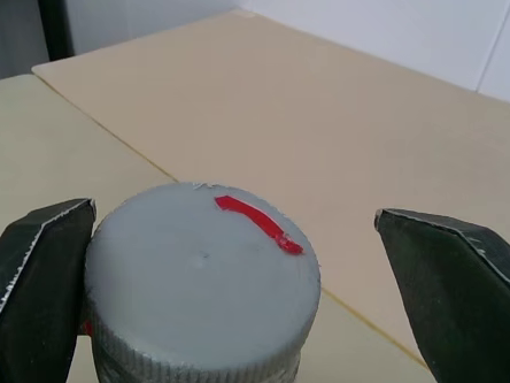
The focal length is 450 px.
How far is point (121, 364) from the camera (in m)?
0.074
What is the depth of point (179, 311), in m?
0.075
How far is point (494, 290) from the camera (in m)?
0.065
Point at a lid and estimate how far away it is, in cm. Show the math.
Position in the image: (202, 274)
Edge pixels: (85, 276), (312, 325)
Apparent size = sqrt((312 - 85)^2 + (325 - 276)^2) = 232 px
True size ≈ 4.1 cm
Depth = focal length * true size / apparent size = 450 * 4.1 / 232 = 8.0 cm
